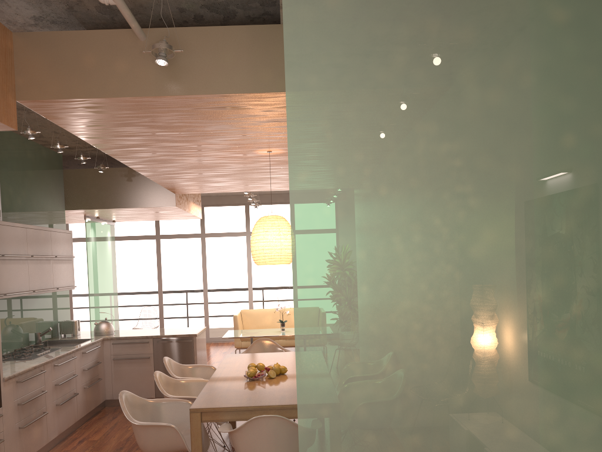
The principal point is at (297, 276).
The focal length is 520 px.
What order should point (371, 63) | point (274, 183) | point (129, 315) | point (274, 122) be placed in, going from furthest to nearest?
point (129, 315) > point (274, 183) > point (274, 122) > point (371, 63)

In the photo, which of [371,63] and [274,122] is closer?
[371,63]

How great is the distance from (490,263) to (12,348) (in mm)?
5512

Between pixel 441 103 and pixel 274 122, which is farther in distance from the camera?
pixel 274 122

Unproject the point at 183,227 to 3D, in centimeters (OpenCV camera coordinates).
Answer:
(-258, -111, 1173)

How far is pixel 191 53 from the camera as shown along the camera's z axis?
3.08m

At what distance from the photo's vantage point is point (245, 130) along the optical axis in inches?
155

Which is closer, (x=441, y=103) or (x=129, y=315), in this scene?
(x=441, y=103)

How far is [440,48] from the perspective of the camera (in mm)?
2052

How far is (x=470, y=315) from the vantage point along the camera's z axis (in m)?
2.08

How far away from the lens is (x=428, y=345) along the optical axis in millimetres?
2085

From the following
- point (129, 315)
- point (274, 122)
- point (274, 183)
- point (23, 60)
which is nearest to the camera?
point (23, 60)

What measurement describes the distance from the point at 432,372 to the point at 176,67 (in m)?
2.28

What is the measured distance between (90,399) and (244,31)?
188 inches

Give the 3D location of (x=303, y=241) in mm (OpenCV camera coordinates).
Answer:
(26, -139, 2065)

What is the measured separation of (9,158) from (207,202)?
593cm

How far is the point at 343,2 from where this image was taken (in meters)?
2.04

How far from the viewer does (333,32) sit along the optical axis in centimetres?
204

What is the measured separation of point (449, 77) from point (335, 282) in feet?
3.04

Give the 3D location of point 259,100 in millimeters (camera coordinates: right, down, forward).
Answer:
(-234, -1095, 3240)

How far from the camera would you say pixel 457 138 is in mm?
2063

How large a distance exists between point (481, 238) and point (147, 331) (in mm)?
5820

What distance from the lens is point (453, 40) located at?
2051mm
